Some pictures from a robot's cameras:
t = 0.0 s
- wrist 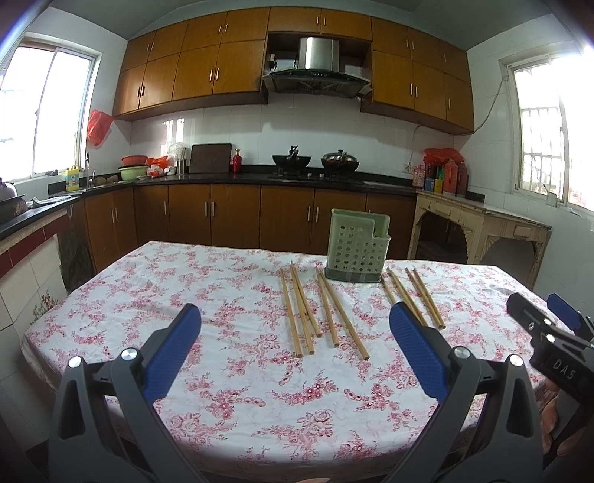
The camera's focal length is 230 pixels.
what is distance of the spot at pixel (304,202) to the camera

1562 mm

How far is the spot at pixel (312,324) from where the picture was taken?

335 mm

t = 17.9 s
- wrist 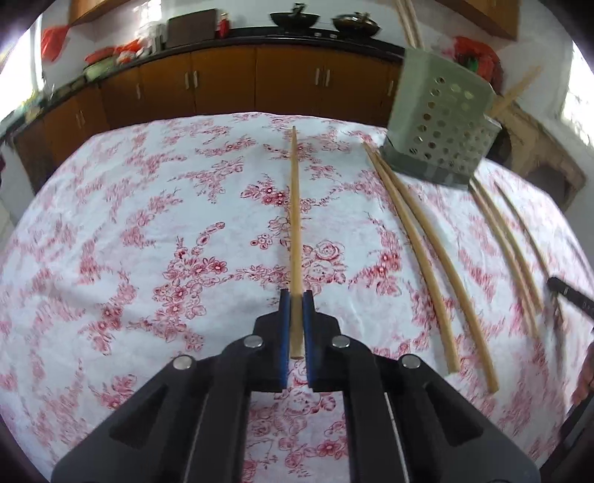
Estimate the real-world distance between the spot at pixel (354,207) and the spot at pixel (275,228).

69 mm

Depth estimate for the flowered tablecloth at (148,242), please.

144 mm

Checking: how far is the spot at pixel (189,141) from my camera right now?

242 mm

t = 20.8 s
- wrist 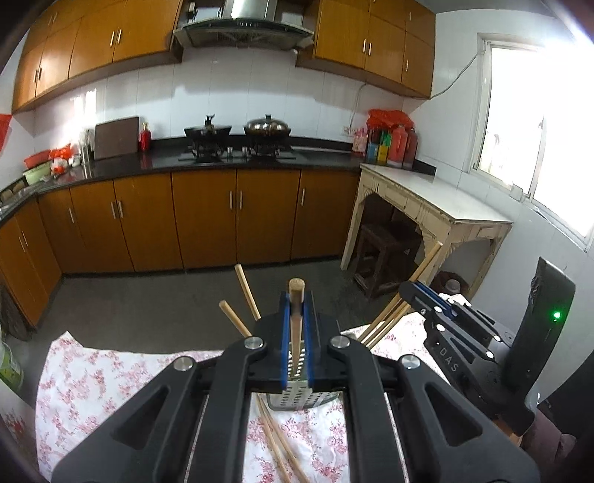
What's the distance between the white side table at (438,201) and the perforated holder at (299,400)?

979 mm

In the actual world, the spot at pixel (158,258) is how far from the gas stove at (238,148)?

885 mm

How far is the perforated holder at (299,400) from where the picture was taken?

284 mm

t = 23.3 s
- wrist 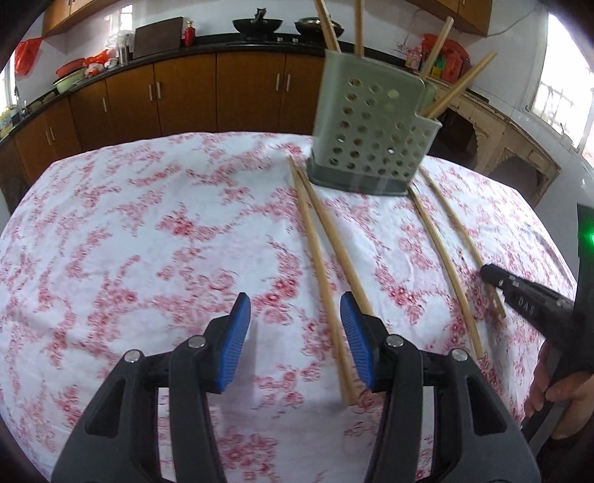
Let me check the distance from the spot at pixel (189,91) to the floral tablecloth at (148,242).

1263 mm

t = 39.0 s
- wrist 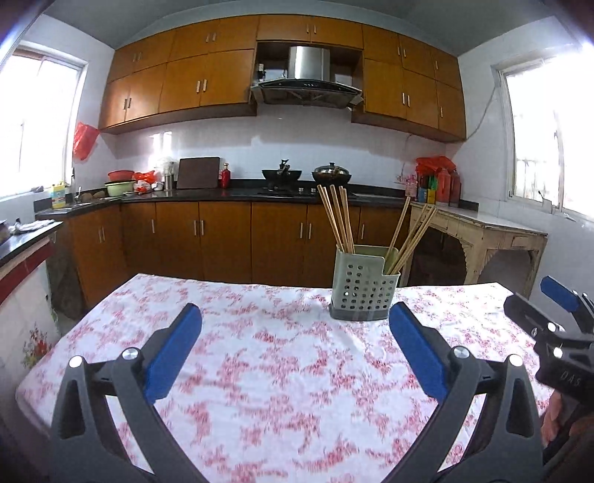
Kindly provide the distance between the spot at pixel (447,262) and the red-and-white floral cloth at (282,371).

1430 mm

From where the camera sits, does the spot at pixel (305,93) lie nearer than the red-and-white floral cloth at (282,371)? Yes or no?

no

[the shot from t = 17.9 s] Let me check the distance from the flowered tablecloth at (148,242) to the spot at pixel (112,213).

68 mm

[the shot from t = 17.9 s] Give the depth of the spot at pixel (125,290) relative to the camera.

118 mm

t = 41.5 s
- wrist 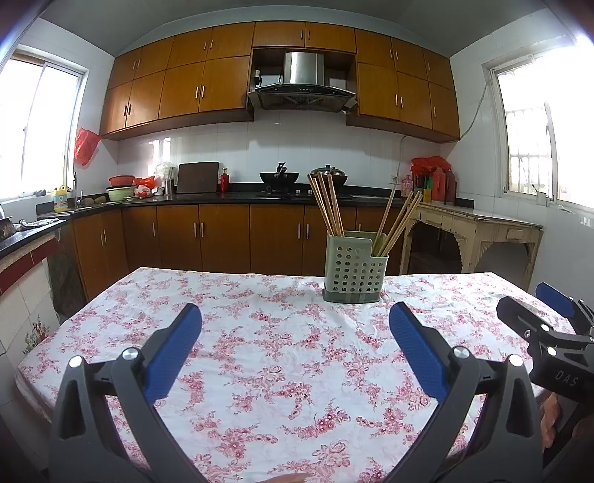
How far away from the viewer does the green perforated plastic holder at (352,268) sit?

441 mm

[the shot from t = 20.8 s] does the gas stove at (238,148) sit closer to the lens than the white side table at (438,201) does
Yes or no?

no

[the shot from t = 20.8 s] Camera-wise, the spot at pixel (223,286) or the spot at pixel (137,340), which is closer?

the spot at pixel (137,340)

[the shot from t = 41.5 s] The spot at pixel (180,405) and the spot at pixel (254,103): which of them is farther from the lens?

the spot at pixel (254,103)

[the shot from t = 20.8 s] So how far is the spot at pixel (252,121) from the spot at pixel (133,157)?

885 mm

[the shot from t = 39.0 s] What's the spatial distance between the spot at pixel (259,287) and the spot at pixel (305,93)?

1623 mm

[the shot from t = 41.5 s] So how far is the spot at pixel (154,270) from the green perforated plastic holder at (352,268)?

530 mm

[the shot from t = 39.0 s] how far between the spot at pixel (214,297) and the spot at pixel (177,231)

1251 mm

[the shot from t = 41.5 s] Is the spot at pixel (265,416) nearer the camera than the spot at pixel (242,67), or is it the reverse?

the spot at pixel (265,416)

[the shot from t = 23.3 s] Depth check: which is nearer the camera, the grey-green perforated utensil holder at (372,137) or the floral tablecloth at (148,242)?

the floral tablecloth

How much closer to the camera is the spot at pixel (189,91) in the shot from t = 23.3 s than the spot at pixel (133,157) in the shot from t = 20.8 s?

242 mm

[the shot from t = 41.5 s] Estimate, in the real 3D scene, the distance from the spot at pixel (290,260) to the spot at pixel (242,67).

1625 mm

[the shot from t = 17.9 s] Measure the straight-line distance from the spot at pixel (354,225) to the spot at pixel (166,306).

144 mm

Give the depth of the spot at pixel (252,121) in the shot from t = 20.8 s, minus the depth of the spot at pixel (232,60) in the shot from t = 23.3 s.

409 mm

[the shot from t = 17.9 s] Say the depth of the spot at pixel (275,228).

162 mm

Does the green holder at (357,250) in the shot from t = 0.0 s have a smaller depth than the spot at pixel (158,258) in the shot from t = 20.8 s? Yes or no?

yes

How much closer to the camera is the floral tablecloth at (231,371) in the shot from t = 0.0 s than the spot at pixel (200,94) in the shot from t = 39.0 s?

1183 mm

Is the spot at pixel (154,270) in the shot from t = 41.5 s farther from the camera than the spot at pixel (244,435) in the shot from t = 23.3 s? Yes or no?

yes

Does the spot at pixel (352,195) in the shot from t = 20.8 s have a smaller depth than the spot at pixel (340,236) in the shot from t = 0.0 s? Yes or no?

no

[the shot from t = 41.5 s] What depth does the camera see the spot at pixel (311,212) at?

1553 mm

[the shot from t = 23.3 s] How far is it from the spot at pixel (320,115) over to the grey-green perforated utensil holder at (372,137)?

58 mm

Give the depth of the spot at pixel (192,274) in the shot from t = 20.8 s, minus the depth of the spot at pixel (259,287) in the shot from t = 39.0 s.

893 mm

